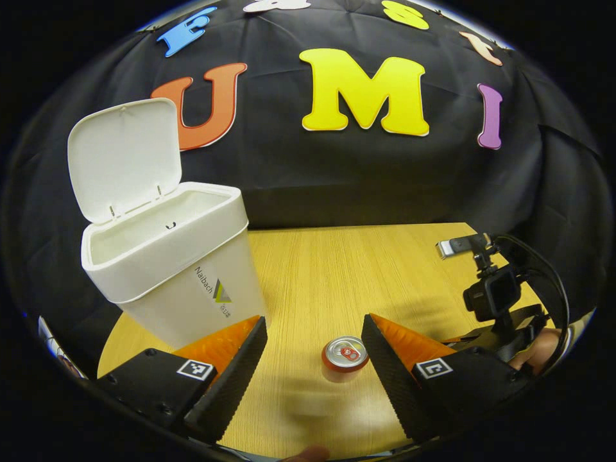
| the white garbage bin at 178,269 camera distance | 6.1 inches |
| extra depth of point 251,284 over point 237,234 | 1.8 inches |
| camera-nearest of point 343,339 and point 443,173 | point 343,339 |
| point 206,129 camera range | 16.8 inches |
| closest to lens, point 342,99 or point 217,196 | point 217,196 |
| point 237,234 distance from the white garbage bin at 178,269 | 3.2 inches |
